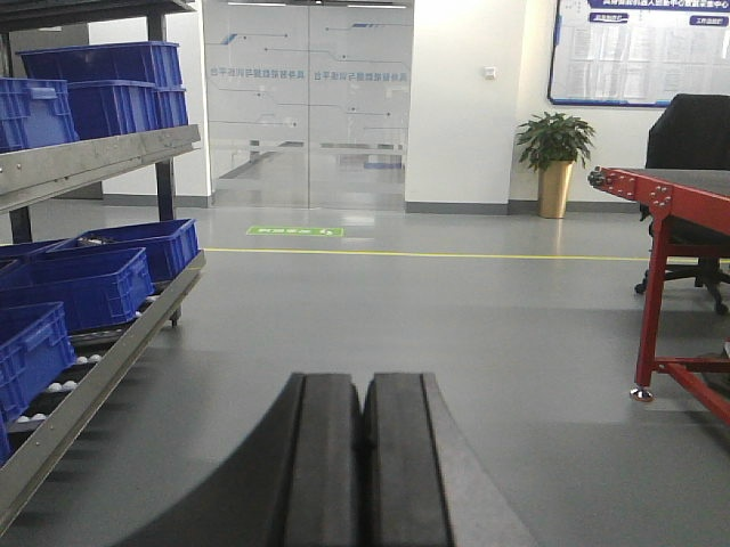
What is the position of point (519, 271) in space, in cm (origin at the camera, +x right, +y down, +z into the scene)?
(100.6, 13.7, 343.3)

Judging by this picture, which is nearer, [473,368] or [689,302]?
[473,368]

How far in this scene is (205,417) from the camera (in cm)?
179.8

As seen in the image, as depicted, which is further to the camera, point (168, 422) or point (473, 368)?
point (473, 368)

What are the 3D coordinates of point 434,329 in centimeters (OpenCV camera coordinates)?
(35.7, 36.4, 252.7)

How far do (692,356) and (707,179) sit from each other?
74.9cm

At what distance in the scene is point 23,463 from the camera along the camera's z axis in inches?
41.32

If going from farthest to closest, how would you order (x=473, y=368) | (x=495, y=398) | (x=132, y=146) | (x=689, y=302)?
(x=689, y=302), (x=473, y=368), (x=495, y=398), (x=132, y=146)

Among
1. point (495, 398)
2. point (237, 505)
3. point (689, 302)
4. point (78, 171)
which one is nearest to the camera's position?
point (237, 505)

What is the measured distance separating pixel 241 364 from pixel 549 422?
112.1 centimetres

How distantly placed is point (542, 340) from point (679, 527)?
1.105 m

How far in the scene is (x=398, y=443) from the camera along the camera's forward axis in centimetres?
8.9

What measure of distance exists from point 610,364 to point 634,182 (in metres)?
0.720

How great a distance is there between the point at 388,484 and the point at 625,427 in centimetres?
199.6

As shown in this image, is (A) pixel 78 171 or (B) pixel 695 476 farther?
(B) pixel 695 476

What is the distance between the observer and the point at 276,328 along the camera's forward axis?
98.39 inches

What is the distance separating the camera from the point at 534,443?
5.599 feet

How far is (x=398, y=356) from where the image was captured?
88.83 inches

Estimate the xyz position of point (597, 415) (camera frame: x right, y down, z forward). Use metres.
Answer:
(0.803, 0.552, 1.875)

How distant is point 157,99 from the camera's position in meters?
1.907

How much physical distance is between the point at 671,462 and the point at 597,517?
0.390m

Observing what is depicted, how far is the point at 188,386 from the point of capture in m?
1.982

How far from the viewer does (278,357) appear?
222.0 cm
